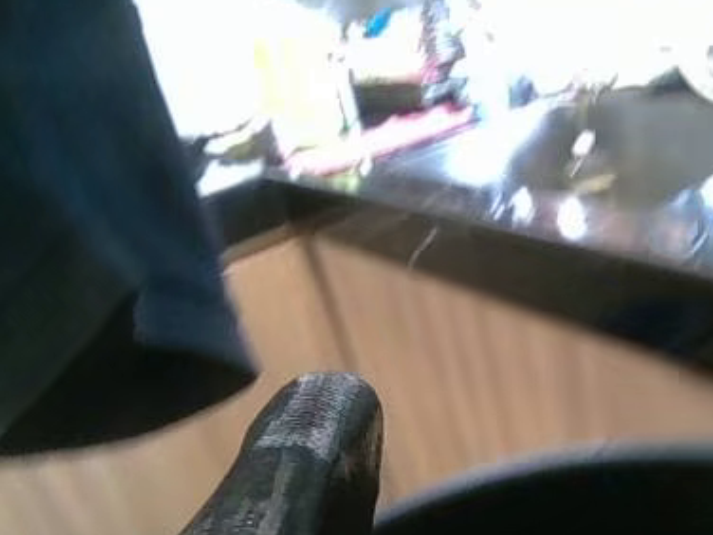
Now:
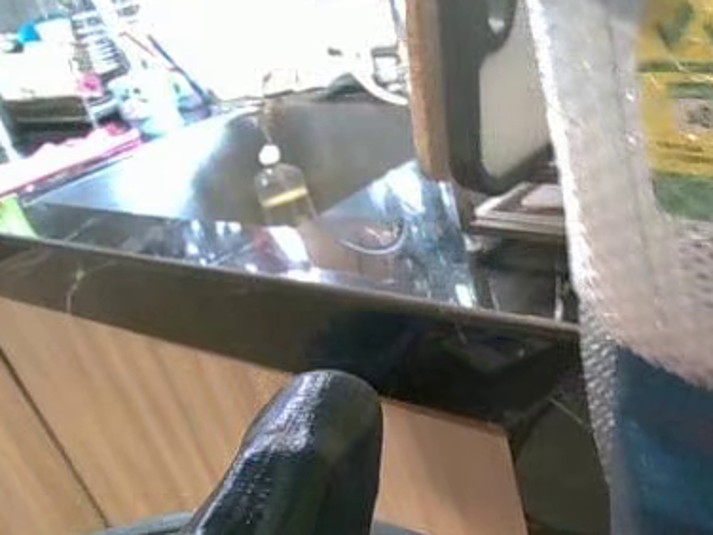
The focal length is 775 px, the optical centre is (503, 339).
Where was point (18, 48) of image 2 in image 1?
[368, 37]
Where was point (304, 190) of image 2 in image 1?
[613, 177]
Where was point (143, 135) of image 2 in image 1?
[474, 119]
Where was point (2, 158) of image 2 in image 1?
[351, 131]
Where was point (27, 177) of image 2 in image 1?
[373, 149]
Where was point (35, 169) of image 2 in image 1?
[379, 143]
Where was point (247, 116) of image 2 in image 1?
[566, 107]
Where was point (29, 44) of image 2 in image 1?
[379, 34]
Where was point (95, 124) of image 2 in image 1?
[429, 107]
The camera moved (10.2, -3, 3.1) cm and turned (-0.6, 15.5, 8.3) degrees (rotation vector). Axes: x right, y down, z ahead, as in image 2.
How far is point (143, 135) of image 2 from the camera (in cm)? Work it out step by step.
Match in image 1: (474, 119)
Lens distortion: small
Without the rotation = (474, 119) rotated by (0.6, -15.5, -8.3) degrees = (222, 121)
Disparity in x = 222 - 143 = 79 px
Pixels from centre = 222 - 503 = -281 px
Depth = (focal length * move right - pixels from centre * move ahead) / disparity = (775 * 10.2 - (-281) * 3.1) / 79 = (7905 - (-871.1)) / 79 = 8776.1 / 79 = 111.1 cm
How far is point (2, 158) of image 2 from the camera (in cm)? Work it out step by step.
Match in image 1: (351, 131)
Lens distortion: small
Without the rotation = (351, 131) rotated by (0.6, -15.5, -8.3) degrees = (81, 143)
Disparity in x = 81 - 2 = 79 px
Pixels from centre = 81 - 503 = -422 px
Depth = (focal length * move right - pixels from centre * move ahead) / disparity = (775 * 10.2 - (-422) * 3.1) / 79 = (7905 - (-1308.2)) / 79 = 9213.2 / 79 = 116.6 cm
